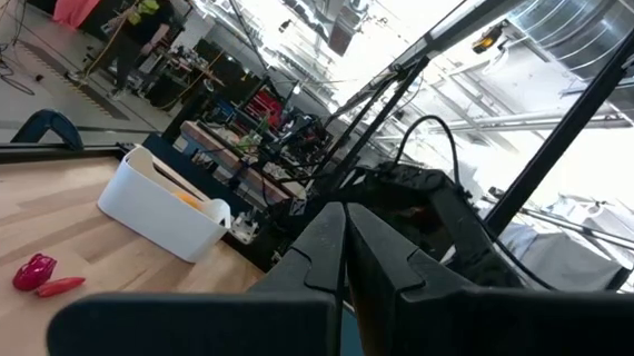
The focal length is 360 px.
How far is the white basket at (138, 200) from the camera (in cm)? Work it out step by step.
Actual span ≈ 17.8 cm
Edges: (116, 175), (216, 242)
Span in pixels = √((216 - 116)² + (242 - 175)²) = 120 px
Distance = focal length × actual span / span in pixels = 360 × 17.8 / 120 = 53.4 cm
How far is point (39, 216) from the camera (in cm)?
42.5
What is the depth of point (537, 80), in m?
3.433
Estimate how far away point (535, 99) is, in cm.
366.4
